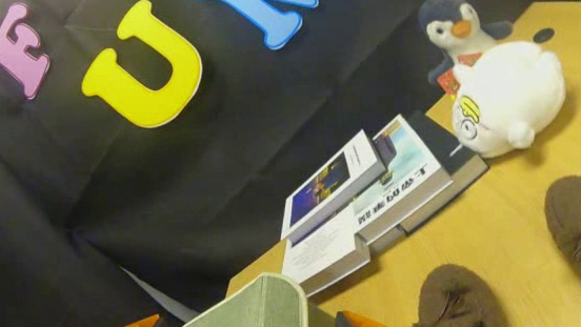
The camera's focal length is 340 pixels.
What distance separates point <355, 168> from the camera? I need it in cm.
58.6 cm.

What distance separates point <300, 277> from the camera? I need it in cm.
50.0 cm.

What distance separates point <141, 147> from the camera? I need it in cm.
89.6 cm.

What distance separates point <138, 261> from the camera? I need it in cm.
102.2 cm.

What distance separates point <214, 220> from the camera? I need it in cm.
95.6 cm.

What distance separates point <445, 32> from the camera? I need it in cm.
47.2 cm.

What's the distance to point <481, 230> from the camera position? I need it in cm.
37.9 cm.

